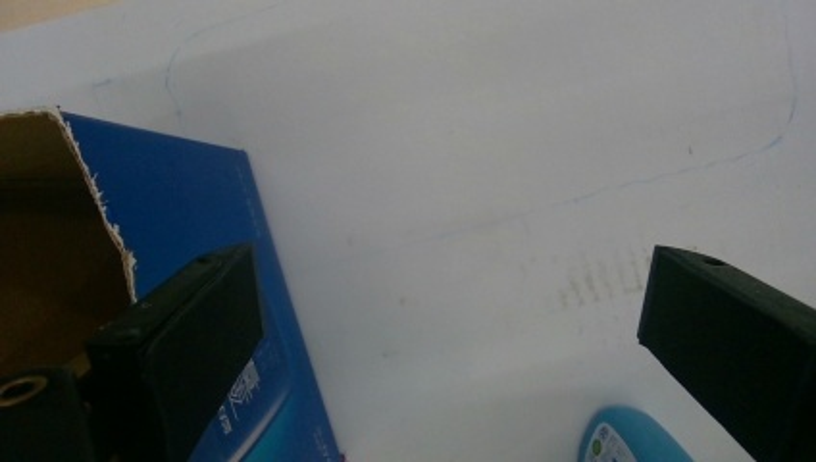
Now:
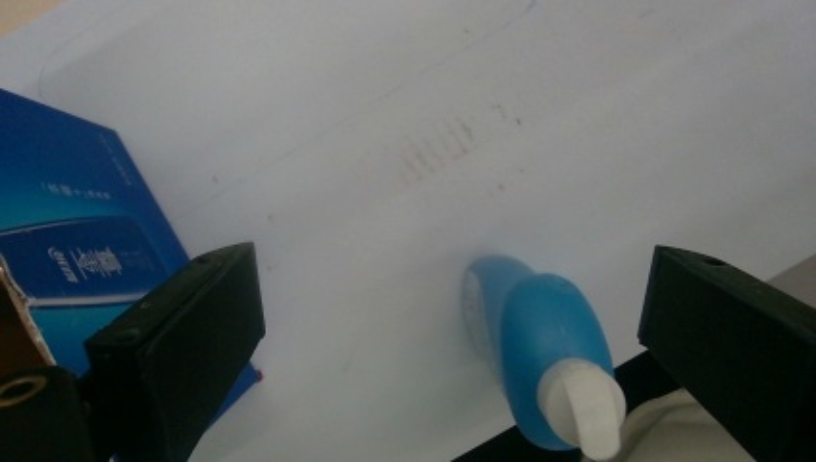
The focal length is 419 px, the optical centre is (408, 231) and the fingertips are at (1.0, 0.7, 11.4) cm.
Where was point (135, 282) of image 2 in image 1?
[268, 393]
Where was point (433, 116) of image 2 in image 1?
[617, 241]
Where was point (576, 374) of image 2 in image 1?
out of view
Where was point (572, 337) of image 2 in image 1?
out of view
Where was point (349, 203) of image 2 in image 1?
[493, 309]
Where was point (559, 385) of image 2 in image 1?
out of view
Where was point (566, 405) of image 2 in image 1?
out of view
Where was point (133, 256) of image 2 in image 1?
[265, 353]
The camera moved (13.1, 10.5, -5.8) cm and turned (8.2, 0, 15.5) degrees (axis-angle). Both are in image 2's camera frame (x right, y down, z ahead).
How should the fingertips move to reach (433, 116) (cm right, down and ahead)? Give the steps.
Match in image 1: (617, 241)
Lens distortion: small
Corrected for the turn = (617, 241) rotated by (-8.2, 0, -15.5) degrees = (621, 244)
Disparity in x = 621 - 433 = 188 px
Pixels from centre = 621 - 408 = 213 px
Depth = (focal length * move right - pixels from centre * move ahead) / disparity = (419 * 13.1 - 213 * (-5.8)) / 188 = (5488.9 - (-1235.4)) / 188 = 6724.3 / 188 = 35.8 cm
Right of the camera = (x - centre x) * depth / focal length = (433 - 408) * 35.8 / 419 = 2.1 cm
Down from the camera = (y - centre y) * depth / focal length = (116 - 231) * 35.8 / 419 = -9.8 cm
From the fingertips = (right, down, depth) - fingertips = (2.1, -9.8, 35.8) - (1.0, 0.7, 11.4) = (1.1, -10.5, 24.4) cm
Is that point where the fingertips would close? no
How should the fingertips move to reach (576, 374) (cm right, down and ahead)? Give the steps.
Match in image 1: out of view, so can't triangulate
Estimated depth ~ 16.5 cm
Right of the camera = (x - centre x) * depth / focal length = (576 - 408) * 16.5 / 419 = 6.6 cm
Down from the camera = (y - centre y) * depth / focal length = (374 - 231) * 16.5 / 419 = 5.6 cm
From the fingertips = (right, down, depth) - fingertips = (6.6, 5.6, 16.5) - (1.0, 0.7, 11.4) = (5.6, 4.9, 5.1) cm
Is that point where the fingertips would close? no
